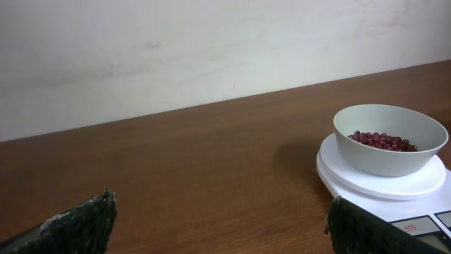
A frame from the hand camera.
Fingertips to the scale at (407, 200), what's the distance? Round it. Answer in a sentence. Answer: The gap is 0.27 meters.
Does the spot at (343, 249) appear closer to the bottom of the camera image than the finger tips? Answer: Yes.
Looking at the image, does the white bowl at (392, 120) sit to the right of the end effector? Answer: yes
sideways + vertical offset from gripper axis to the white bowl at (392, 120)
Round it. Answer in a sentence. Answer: The gripper should go 0.24 meters to the right and 0.06 meters down.
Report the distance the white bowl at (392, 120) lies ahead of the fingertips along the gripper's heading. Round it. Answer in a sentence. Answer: The white bowl at (392, 120) is 0.23 meters ahead.
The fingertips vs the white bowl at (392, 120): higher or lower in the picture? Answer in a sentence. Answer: The fingertips are lower in the picture.
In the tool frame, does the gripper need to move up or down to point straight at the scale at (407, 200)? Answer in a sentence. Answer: In the gripper frame, the vertical direction toward the scale at (407, 200) is down.
